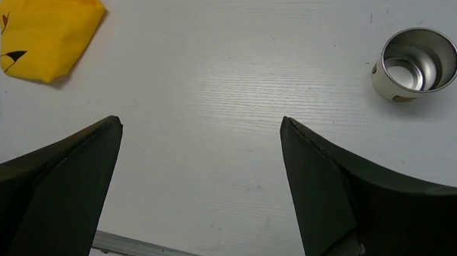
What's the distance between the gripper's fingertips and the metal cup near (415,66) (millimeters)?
Roughly 378 millimeters

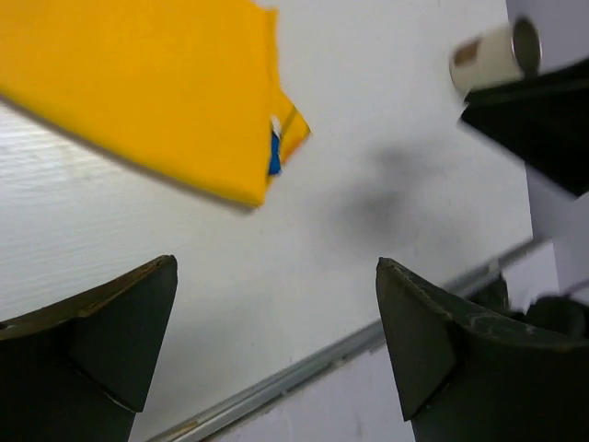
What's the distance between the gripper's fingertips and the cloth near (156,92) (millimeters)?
Roughly 178 millimeters

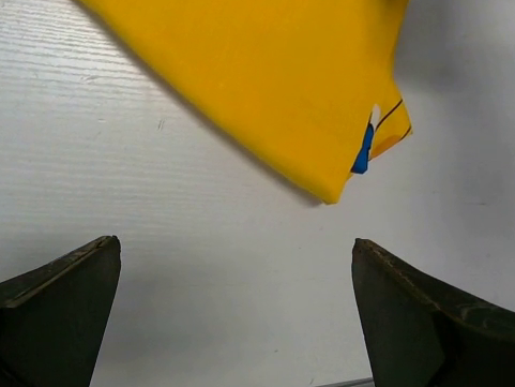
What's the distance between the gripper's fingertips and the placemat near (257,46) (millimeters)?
Roughly 164 millimeters

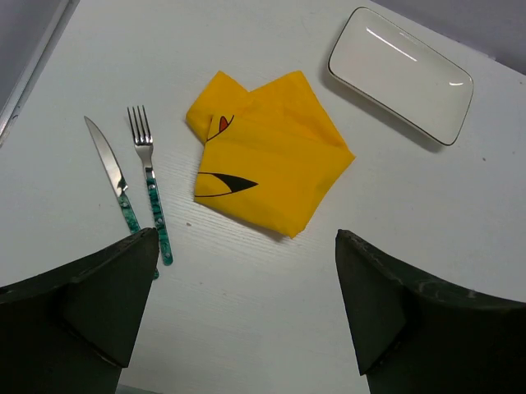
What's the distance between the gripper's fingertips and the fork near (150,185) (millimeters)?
Roughly 307 millimeters

